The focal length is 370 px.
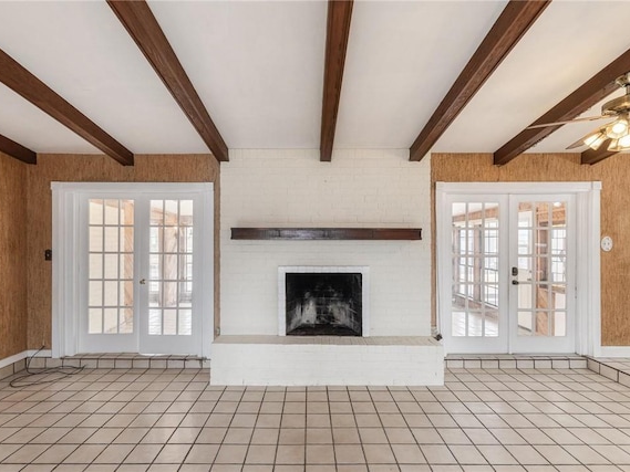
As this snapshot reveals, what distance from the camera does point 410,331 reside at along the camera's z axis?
4.03 meters

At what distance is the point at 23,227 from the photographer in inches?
156

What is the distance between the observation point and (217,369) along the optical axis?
3.59m

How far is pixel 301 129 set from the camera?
11.6 ft

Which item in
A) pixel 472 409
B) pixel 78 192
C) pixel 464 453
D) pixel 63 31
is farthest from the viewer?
pixel 78 192

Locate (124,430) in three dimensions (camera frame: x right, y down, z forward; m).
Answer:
(-1.42, 1.45, 2.71)

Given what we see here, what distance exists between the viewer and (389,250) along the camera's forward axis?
13.3 ft

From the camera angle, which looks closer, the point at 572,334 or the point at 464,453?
the point at 464,453

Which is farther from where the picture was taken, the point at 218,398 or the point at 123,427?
the point at 218,398

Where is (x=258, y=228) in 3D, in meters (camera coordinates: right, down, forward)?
(-0.60, -0.08, 3.89)

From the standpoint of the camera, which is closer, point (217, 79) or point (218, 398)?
point (217, 79)

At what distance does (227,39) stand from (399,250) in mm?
2719

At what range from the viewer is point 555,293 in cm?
430

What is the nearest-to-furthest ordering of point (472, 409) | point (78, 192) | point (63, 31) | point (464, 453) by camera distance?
point (63, 31)
point (464, 453)
point (472, 409)
point (78, 192)

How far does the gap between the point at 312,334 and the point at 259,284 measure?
79cm

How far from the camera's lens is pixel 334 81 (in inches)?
96.2

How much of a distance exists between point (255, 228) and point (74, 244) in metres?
2.08

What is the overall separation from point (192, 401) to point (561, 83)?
3.91 m

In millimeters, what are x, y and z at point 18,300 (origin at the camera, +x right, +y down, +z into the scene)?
(-3190, 690, 3872)

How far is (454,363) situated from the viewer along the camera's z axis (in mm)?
4089

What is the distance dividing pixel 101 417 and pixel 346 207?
295 cm

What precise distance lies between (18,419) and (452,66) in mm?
4192

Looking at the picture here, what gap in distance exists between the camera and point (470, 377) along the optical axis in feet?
12.6
